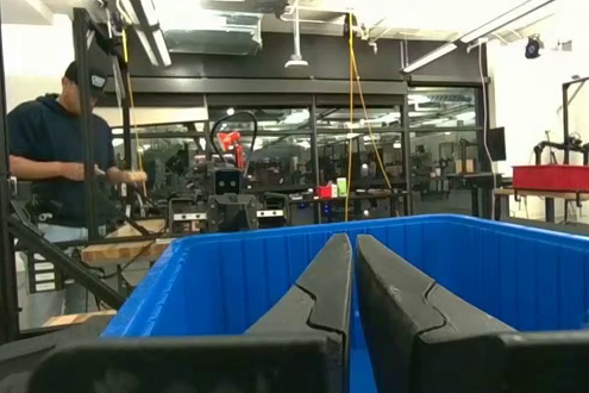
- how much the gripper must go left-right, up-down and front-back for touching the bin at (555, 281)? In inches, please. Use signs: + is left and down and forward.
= [-9.6, 7.7, 10.3]
